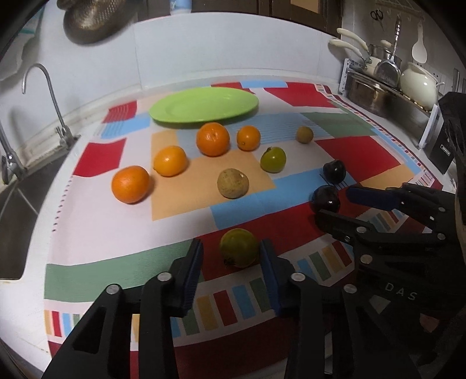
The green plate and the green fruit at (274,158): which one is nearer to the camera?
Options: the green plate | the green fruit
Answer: the green fruit
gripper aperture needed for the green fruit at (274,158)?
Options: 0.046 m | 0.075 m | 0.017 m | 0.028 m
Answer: 0.028 m
